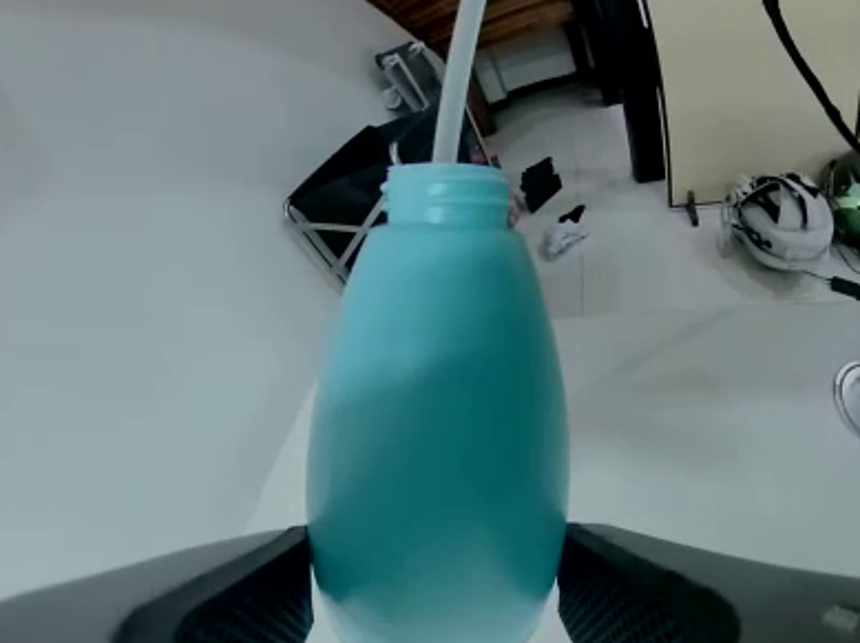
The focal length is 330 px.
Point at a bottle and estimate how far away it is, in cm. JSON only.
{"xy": [441, 465], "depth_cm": 5.9}
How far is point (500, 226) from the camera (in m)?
0.064
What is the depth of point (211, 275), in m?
0.867
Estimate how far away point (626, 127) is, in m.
1.357
